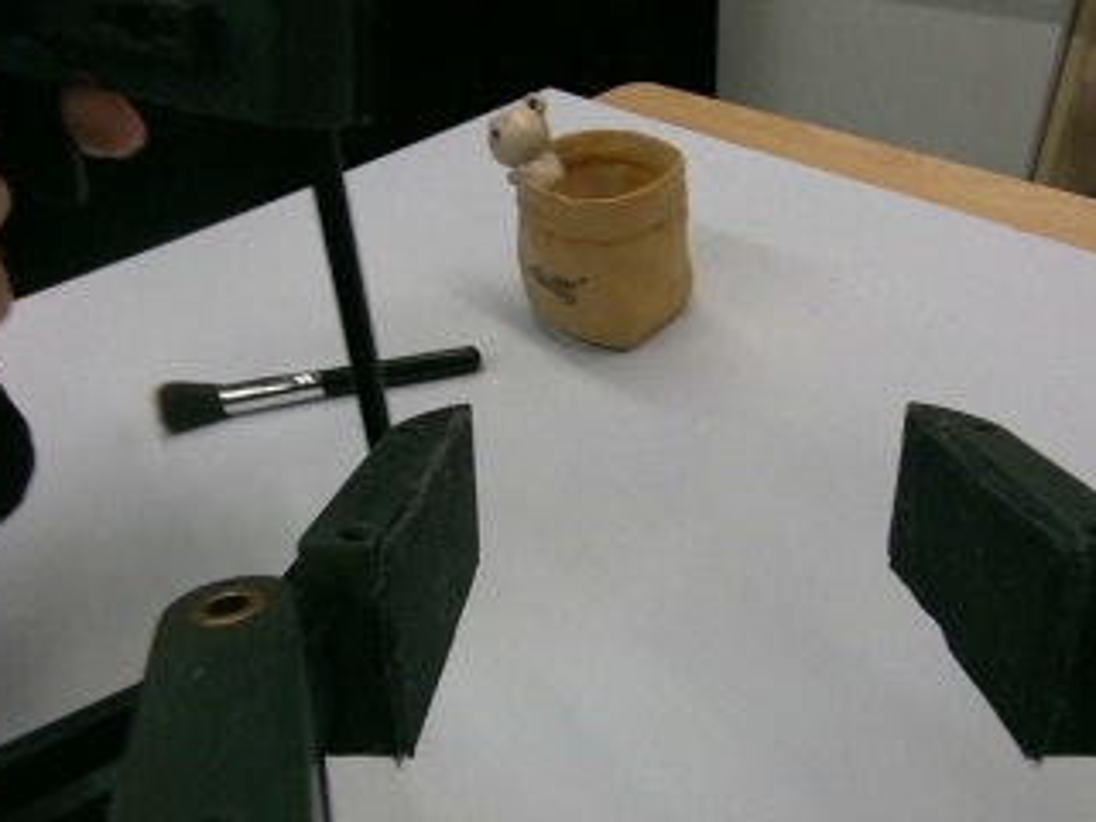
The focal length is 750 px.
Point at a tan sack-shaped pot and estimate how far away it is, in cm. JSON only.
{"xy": [604, 265], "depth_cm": 31.9}
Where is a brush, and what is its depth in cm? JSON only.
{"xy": [196, 402], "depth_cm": 33.8}
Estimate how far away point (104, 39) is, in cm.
11.1
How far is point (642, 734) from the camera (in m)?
0.213
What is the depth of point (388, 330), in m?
0.383
